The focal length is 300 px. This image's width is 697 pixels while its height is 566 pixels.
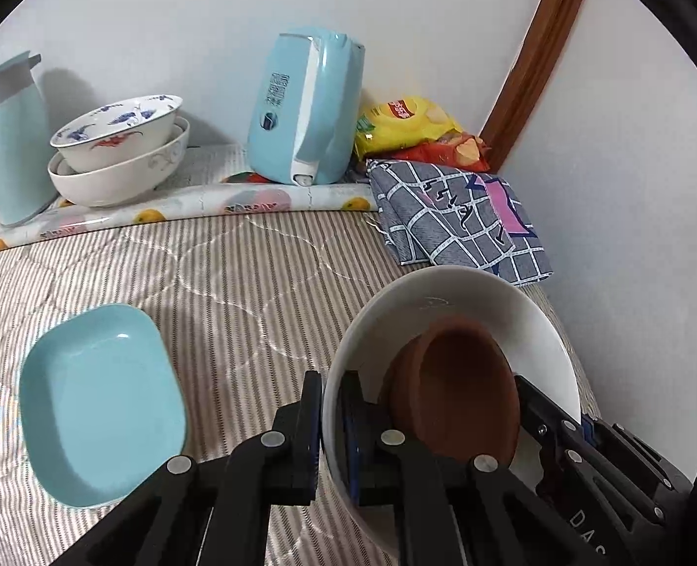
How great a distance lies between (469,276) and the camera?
0.13m

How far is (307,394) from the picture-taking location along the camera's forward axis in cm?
9.4

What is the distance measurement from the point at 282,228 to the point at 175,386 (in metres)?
0.22

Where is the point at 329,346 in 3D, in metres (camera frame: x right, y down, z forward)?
(-0.016, 0.055, 0.259)

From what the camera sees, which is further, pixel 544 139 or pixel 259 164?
pixel 544 139

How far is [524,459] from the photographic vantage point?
114 millimetres

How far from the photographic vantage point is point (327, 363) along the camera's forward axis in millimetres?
248

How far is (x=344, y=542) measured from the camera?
15.9cm

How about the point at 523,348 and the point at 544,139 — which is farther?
the point at 544,139

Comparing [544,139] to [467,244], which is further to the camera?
[544,139]

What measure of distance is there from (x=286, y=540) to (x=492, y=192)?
0.49m

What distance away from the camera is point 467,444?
0.364 feet

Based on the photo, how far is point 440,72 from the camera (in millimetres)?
444

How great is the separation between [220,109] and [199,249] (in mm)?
264

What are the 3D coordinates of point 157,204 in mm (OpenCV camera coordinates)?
(-208, -91, 279)

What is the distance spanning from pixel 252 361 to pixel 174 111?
0.29 m

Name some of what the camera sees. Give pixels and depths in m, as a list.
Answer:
- brown dish (458, 384): 0.126 m
- white bowl (458, 300): 0.136 m
- bed (246, 275): 0.282 m

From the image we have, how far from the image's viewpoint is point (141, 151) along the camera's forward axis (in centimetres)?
25.2
